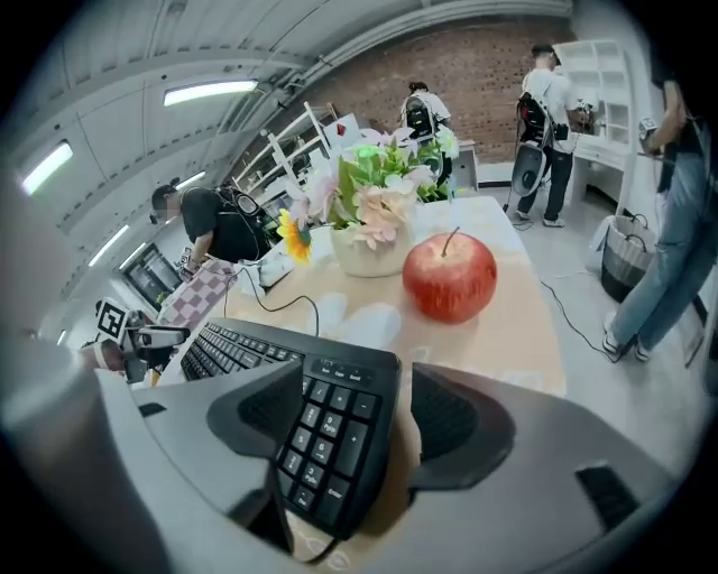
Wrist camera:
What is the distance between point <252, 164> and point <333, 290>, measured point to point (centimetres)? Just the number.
427.2
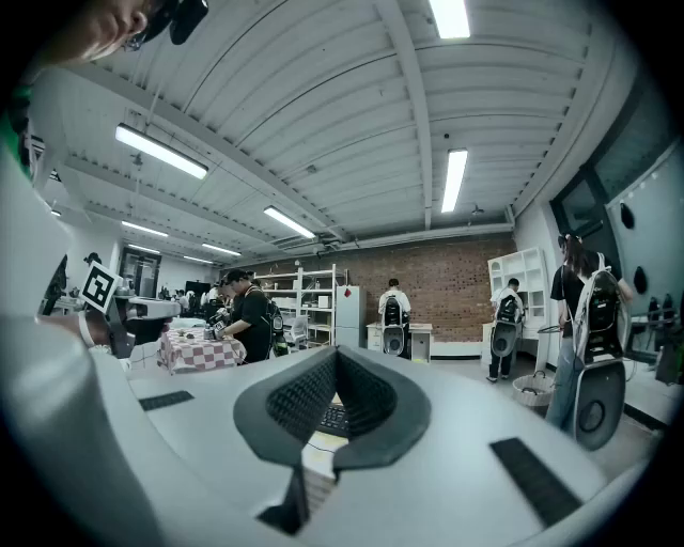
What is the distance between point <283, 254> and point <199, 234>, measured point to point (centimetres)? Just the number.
270.6
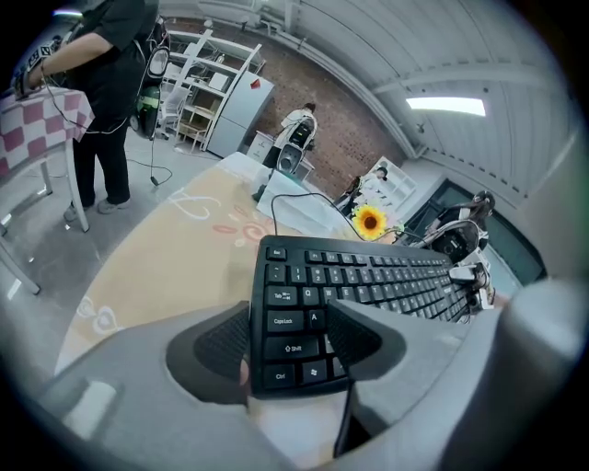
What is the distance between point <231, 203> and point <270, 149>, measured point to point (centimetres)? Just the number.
245.2
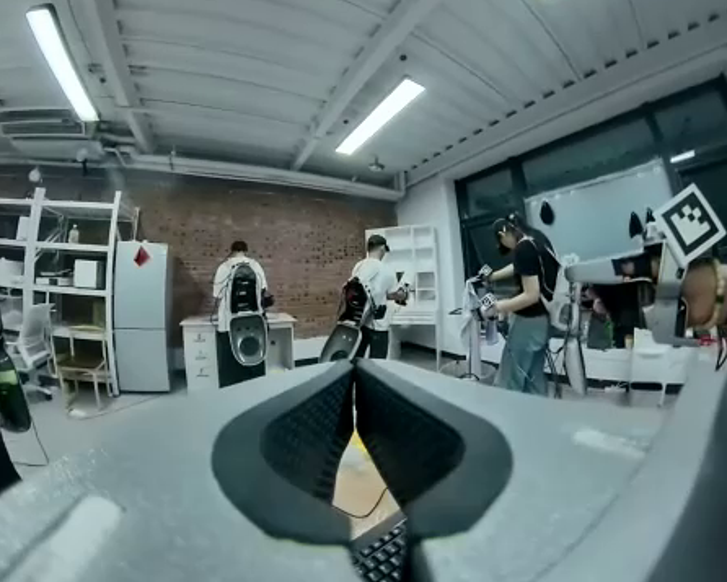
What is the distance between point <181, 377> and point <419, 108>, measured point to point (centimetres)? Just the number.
398.5
